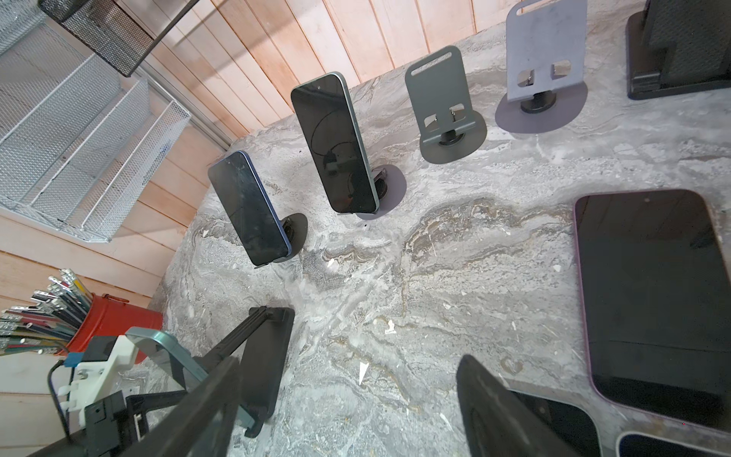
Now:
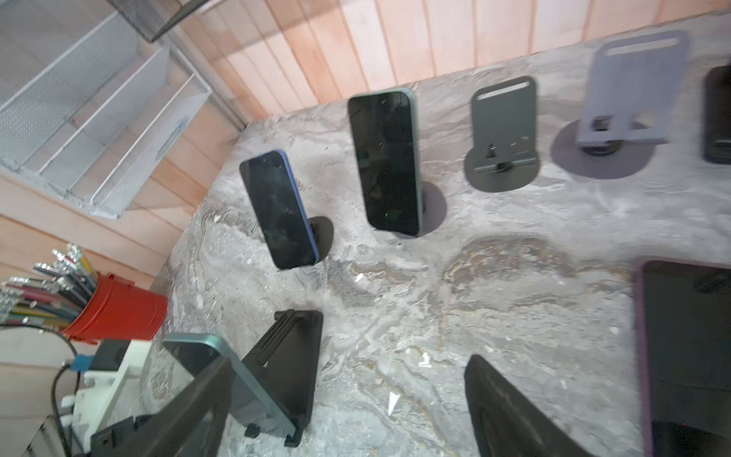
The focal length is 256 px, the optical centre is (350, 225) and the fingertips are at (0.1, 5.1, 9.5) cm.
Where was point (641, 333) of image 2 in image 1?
[579, 266]
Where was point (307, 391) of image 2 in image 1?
[271, 382]
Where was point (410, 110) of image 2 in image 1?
[343, 89]
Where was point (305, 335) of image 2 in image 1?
[279, 327]
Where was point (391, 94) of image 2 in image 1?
[326, 78]
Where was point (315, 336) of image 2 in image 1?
[287, 327]
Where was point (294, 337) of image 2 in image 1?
[267, 329]
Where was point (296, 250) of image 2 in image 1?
[266, 243]
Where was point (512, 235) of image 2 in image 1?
[463, 198]
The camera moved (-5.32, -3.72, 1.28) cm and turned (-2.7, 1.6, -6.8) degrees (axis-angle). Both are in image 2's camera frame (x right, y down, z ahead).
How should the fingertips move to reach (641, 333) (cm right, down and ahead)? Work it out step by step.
Same point in image 1: (579, 266)
Lens distortion: small
Without the rotation = (579, 266) rotated by (2.7, -1.6, 6.8) degrees = (559, 278)
Parallax in x = 559 - 641 = -82 px
Pixels from centre = 559 - 350 = 209 px
Depth = (focal length * move right - pixels from centre * move ahead) / parallax = (256 * (-5.32) - 209 * 1.28) / (-82) = (-1361.92 - 267.52) / (-82) = -1629.44 / (-82) = 19.9 cm
Right of the camera ≈ 22.7 cm
Down from the camera ≈ 7.9 cm
Offset = (right, down, depth) - fingertips = (22.7, 7.9, 19.9) - (0.1, 5.1, 9.5) = (22.6, 2.8, 10.4) cm
Between the fingers? no
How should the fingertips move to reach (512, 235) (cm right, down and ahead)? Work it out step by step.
Same point in image 1: (463, 198)
Lens distortion: small
Without the rotation = (463, 198) rotated by (2.7, -1.6, 6.8) degrees = (458, 199)
Parallax in x = 458 - 512 = -54 px
Pixels from centre = 458 - 350 = 108 px
Depth = (focal length * move right - pixels from centre * move ahead) / parallax = (256 * (-5.32) - 108 * 1.28) / (-54) = (-1361.92 - 138.24) / (-54) = -1500.16 / (-54) = 27.8 cm
Right of the camera = (x - centre x) * depth / focal length = (512 - 350) * 27.8 / 256 = 17.6 cm
Down from the camera = (y - centre y) * depth / focal length = (235 - 225) * 27.8 / 256 = 1.1 cm
Offset = (right, down, depth) - fingertips = (17.6, 1.1, 27.8) - (0.1, 5.1, 9.5) = (17.5, -4.0, 18.3) cm
Between the fingers? no
